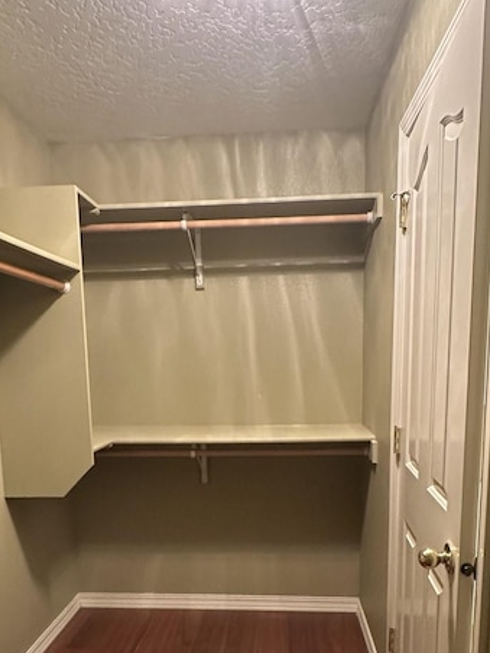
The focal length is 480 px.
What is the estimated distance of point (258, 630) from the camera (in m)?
2.29

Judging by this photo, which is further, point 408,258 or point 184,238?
point 184,238

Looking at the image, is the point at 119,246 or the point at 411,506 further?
the point at 119,246

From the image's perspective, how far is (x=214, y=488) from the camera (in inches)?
103

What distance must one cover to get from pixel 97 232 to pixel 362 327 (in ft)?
4.70

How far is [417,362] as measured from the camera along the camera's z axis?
60.5 inches

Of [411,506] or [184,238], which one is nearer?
[411,506]

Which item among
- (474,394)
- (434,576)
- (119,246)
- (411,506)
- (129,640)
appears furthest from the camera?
(119,246)

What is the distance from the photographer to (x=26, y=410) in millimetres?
2093

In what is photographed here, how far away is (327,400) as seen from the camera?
8.58 feet

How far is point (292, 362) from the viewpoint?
264 centimetres

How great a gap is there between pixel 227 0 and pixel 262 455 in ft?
6.06

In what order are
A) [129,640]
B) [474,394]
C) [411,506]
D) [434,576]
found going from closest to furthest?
[474,394] → [434,576] → [411,506] → [129,640]

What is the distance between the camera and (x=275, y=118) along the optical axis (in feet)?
8.56

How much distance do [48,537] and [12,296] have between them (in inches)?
48.8

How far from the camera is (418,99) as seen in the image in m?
1.61

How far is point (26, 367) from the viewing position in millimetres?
2117

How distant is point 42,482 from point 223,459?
97cm

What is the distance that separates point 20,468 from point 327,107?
217cm

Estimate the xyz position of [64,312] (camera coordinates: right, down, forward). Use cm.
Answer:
(-78, -3, 215)

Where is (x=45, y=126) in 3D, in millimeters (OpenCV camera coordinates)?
(-998, -939, 2711)

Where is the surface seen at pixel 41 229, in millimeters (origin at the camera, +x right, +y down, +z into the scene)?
(-856, -367, 2174)

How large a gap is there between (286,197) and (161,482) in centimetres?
165
